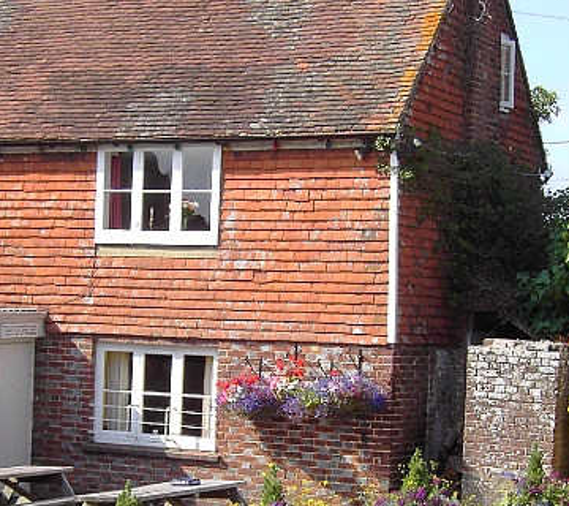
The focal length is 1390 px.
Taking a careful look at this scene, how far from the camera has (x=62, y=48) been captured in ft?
63.7

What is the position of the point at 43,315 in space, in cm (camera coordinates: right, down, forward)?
(-307, 79, 1788)

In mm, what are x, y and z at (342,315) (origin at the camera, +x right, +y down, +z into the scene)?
(668, 720, 16122)

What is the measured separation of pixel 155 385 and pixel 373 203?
373 cm

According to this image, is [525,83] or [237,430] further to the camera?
[525,83]

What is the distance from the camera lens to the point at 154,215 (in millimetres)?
17453

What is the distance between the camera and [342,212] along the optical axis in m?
16.2

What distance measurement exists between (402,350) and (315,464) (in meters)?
1.67

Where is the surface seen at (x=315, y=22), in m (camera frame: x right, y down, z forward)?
(0.40, -2.99, 17.96)

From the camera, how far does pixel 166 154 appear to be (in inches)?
682

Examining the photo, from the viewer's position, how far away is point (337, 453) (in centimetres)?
1611

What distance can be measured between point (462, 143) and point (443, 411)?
11.6ft

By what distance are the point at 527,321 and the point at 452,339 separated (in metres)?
0.96

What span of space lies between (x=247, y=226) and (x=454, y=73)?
3.44 m

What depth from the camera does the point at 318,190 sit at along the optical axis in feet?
53.6

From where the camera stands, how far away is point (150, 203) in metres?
17.5

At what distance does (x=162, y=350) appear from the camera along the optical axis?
1733 cm

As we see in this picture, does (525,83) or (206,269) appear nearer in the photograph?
(206,269)

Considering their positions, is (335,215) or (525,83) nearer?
(335,215)

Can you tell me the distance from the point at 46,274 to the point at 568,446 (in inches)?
271

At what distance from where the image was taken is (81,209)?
17737 millimetres
